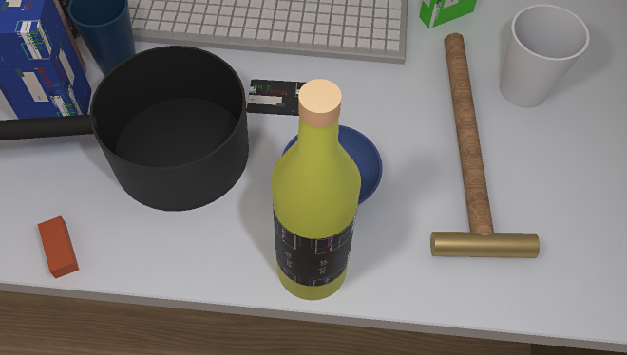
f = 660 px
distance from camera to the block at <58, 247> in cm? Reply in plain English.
Roughly 69.8 cm.
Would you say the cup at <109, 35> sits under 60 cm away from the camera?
no
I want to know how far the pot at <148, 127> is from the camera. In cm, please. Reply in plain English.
It's about 80.2 cm away.
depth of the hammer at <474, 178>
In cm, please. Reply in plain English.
Estimated at 74.9 cm.
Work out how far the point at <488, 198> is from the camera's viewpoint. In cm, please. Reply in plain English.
Approximately 76.5 cm.
